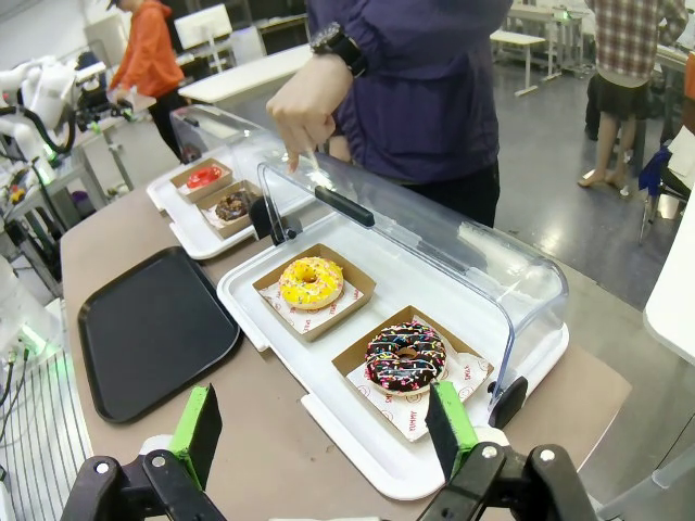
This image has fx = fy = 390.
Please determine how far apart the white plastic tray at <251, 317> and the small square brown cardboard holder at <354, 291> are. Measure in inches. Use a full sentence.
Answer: The vector from the white plastic tray at <251, 317> to the small square brown cardboard holder at <354, 291> has a length of 6 in.
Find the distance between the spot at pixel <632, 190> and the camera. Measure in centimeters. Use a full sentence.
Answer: Along the camera's viewing axis, the spot at pixel <632, 190> is 195 cm out.
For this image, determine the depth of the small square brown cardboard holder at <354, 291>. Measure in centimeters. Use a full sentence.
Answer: The range from the camera to the small square brown cardboard holder at <354, 291> is 57 cm.
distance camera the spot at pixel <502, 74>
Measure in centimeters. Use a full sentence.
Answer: From the viewpoint of this photo, the spot at pixel <502, 74> is 392 cm away.
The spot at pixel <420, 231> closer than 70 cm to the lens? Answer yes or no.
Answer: yes
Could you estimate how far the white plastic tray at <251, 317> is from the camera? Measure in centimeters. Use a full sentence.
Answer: The distance between the lens and the white plastic tray at <251, 317> is 56 cm.
